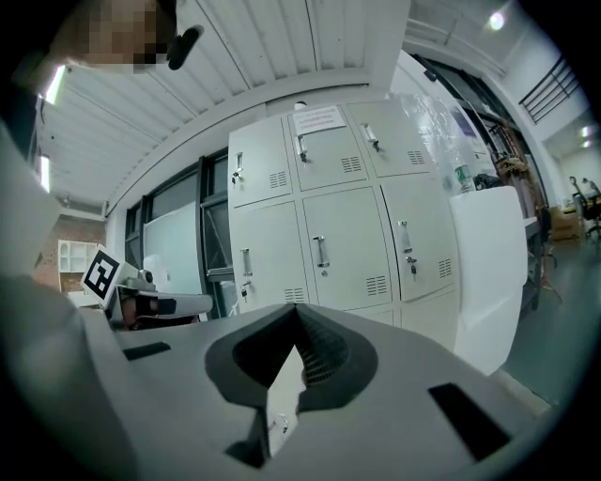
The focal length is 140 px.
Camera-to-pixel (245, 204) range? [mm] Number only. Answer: 544
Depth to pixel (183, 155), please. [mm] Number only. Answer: 1461
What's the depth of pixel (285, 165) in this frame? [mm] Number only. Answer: 527
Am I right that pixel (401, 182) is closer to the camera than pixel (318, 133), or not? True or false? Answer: True
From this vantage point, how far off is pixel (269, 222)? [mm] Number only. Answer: 519
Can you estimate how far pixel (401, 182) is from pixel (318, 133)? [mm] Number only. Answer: 384
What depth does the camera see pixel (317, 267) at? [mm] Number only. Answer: 475
